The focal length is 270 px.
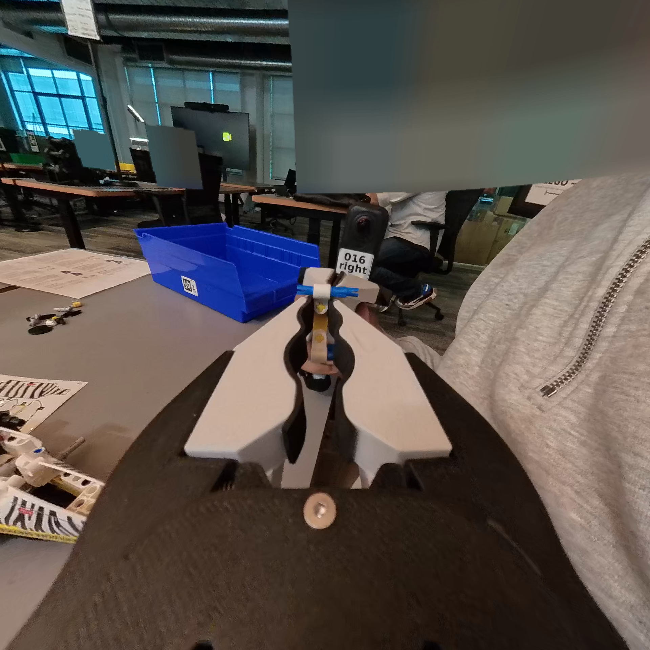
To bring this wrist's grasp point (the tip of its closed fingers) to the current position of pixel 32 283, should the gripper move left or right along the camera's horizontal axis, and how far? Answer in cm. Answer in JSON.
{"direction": "left", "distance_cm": 53.2}

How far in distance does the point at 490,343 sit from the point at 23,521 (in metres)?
0.317

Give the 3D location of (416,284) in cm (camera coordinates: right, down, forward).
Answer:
(62.4, -27.7, 186.6)

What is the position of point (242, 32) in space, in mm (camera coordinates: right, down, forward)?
(-1238, -4391, 4096)

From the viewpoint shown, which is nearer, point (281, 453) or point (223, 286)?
point (281, 453)

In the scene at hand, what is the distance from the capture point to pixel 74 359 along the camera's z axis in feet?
1.079

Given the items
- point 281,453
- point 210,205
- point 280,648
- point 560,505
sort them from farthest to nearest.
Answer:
point 210,205 → point 560,505 → point 281,453 → point 280,648

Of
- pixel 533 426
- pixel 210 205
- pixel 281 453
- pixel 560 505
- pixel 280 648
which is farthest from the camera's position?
pixel 210 205

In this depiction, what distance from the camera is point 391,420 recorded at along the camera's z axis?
2.81 inches

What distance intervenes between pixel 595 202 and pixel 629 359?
15.8 cm

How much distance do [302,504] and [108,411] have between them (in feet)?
0.998

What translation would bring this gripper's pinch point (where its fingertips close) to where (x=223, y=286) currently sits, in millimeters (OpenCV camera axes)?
(-159, -45, 275)

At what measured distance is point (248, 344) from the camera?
0.322 feet

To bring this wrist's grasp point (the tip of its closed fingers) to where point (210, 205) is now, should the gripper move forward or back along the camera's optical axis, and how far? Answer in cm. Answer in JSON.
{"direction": "forward", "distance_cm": 218.2}

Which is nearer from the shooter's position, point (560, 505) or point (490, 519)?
point (490, 519)

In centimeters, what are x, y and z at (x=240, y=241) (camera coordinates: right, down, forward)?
(-20.4, -20.0, 65.6)

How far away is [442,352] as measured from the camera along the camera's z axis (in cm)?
176.7

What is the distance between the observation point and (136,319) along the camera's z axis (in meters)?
0.426

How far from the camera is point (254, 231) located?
625 millimetres

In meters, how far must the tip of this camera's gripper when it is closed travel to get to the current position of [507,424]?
0.126

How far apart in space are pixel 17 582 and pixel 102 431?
0.107 m

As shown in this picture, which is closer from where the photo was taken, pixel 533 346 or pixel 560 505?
pixel 560 505

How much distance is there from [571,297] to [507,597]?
18.1 centimetres

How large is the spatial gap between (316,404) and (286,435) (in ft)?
0.795

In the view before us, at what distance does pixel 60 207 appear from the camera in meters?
1.943

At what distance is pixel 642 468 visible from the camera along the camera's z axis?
0.087 meters

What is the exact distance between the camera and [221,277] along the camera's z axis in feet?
1.375
